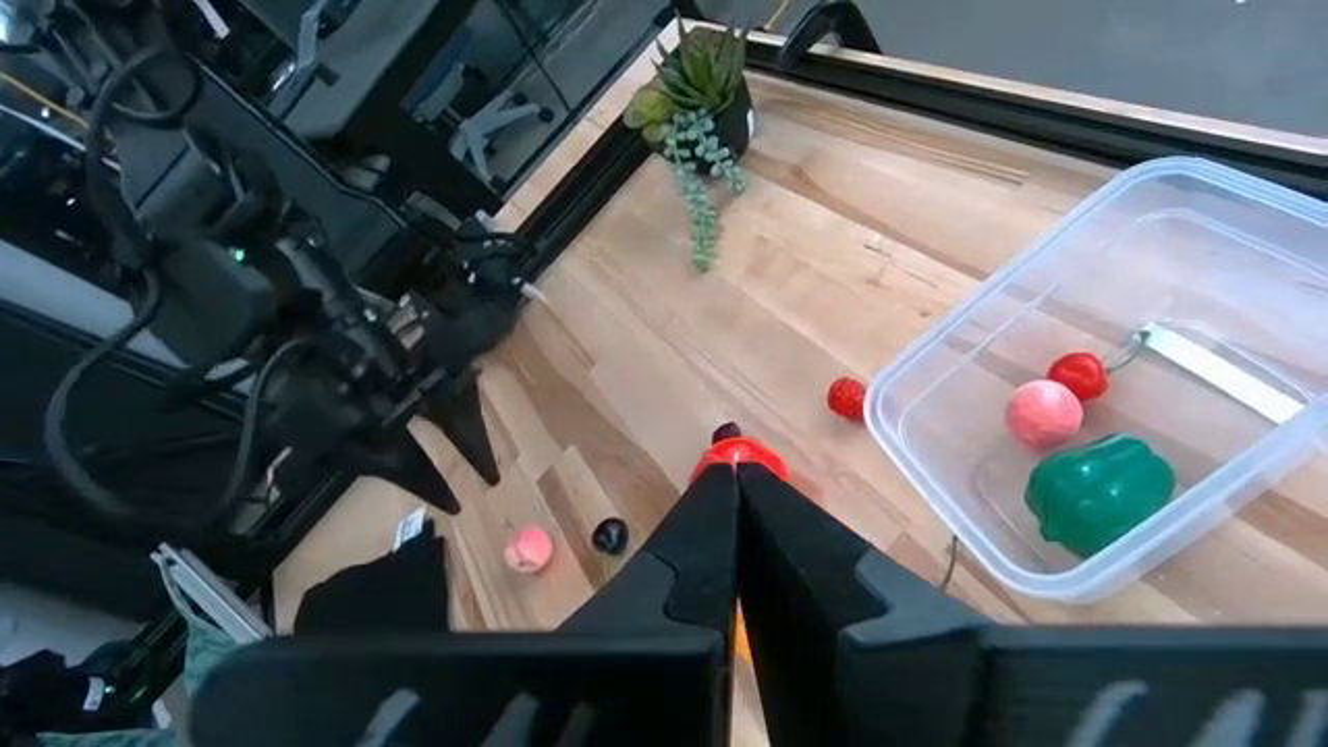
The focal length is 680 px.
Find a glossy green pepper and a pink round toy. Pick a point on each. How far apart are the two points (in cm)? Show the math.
Glossy green pepper: at (1104, 484), depth ≈ 27.4 cm
Pink round toy: at (1044, 411), depth ≈ 31.6 cm
Gap across the image ≈ 2.8 cm
Depth gap = 31.6 − 27.4 = 4.2 cm
Total distance = √(gap across the image² + depth gap²) = √(2.8² + 4.2²) = 5.0 cm
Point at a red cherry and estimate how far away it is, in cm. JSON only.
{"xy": [1075, 370], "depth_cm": 32.7}
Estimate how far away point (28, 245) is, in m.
2.855
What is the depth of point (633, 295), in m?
0.601
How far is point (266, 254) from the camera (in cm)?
35.8
